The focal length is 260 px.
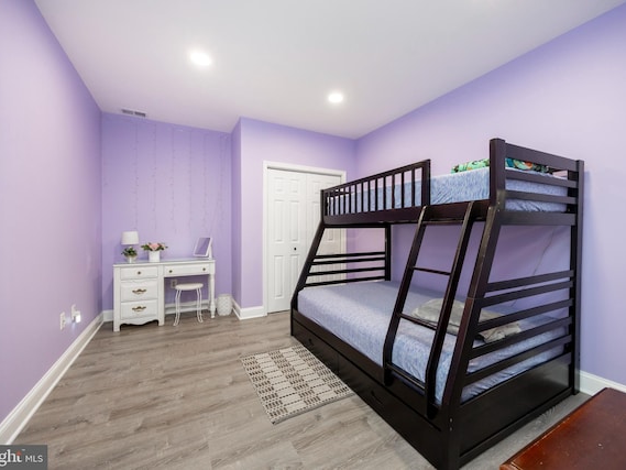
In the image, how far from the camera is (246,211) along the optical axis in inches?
136

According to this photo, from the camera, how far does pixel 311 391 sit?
1866 millimetres

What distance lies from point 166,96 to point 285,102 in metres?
1.27

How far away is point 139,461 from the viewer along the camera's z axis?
1339 millimetres

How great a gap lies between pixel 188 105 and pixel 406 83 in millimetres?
2415

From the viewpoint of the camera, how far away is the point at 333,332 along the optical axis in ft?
6.81

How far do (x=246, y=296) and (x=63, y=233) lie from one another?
1.87 meters

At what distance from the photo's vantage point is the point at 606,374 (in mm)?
1670

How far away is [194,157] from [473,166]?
348cm

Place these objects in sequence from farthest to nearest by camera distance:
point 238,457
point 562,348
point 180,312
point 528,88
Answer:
point 180,312
point 528,88
point 562,348
point 238,457

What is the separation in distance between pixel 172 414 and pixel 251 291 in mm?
1824

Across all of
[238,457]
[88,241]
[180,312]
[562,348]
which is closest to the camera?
[238,457]

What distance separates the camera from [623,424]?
0.80 meters

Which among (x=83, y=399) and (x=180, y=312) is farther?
(x=180, y=312)

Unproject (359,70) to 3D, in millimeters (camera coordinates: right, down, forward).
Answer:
(437, -1512, 2398)

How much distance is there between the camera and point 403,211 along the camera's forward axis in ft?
6.29

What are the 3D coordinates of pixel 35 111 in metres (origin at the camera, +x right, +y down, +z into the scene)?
(-1.86, -0.83, 1.85)

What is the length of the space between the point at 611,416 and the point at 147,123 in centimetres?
465

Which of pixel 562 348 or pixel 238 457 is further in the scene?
pixel 562 348

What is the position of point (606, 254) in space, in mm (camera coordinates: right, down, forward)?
(1988, 132, 1682)

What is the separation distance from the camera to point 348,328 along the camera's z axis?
74.3 inches

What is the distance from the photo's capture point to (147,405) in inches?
69.5

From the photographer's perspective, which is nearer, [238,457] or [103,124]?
[238,457]
